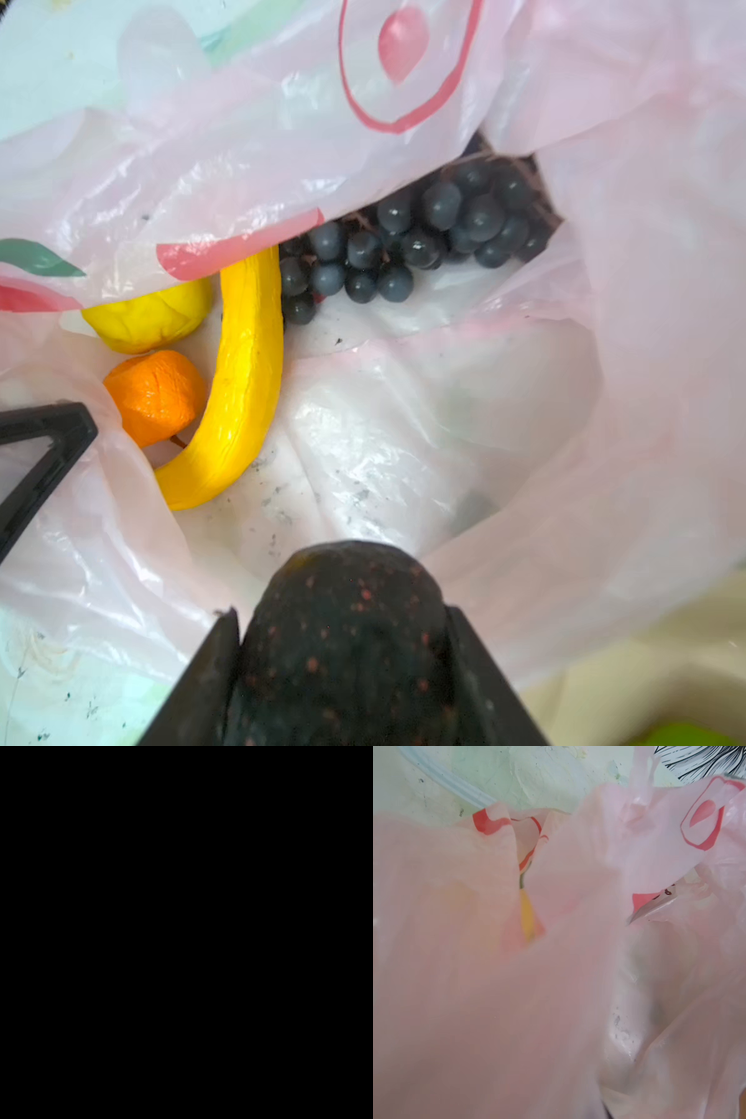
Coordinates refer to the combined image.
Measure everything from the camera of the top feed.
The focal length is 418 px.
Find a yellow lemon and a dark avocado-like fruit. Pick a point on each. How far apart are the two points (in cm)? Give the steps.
Yellow lemon: pixel (147, 316), depth ≈ 21.3 cm
Dark avocado-like fruit: pixel (345, 582), depth ≈ 7.9 cm
Difference in the image plane ≈ 12.2 cm
Depth difference = 21.3 − 7.9 = 13.4 cm
Total distance = √(difference in the image plane² + depth difference²) = √(12.2² + 13.4²) = 18.1 cm
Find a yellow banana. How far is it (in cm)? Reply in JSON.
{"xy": [246, 375], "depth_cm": 19.6}
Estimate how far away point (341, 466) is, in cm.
22.4
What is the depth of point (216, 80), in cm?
13.0
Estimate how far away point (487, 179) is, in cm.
17.8
